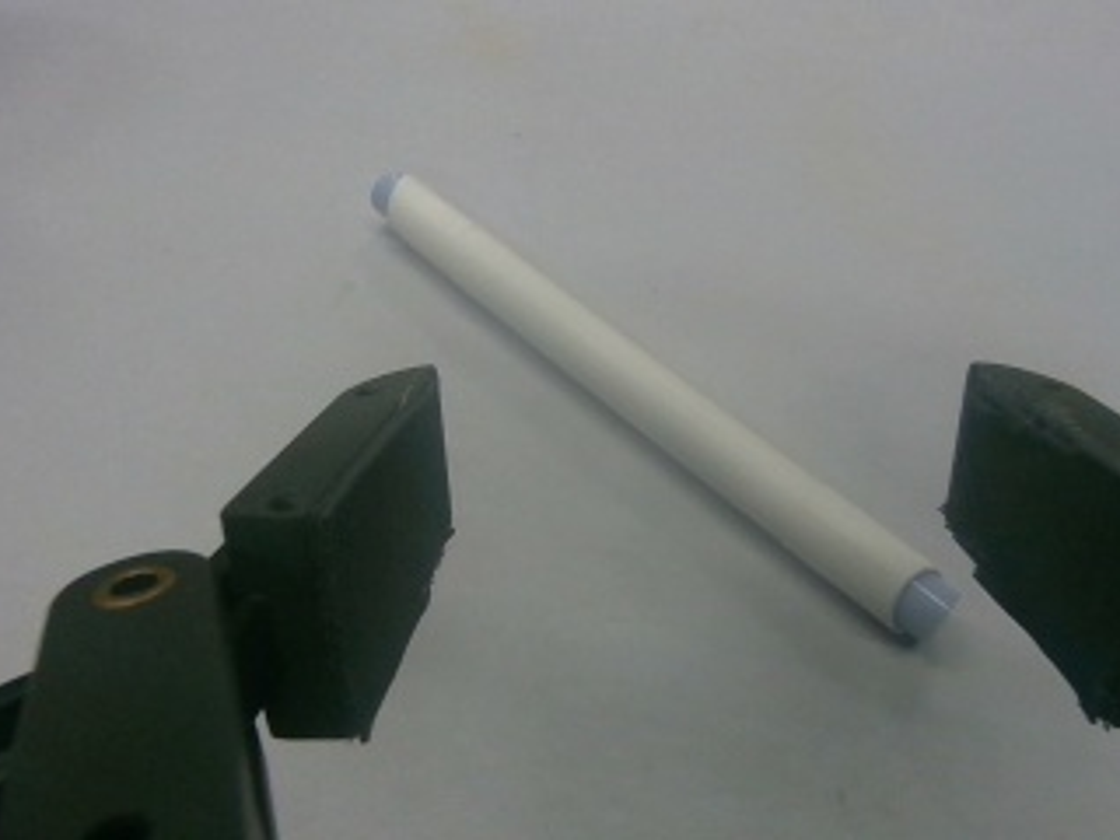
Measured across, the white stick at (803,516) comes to 12 millimeters.
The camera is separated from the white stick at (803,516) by 130 millimeters.
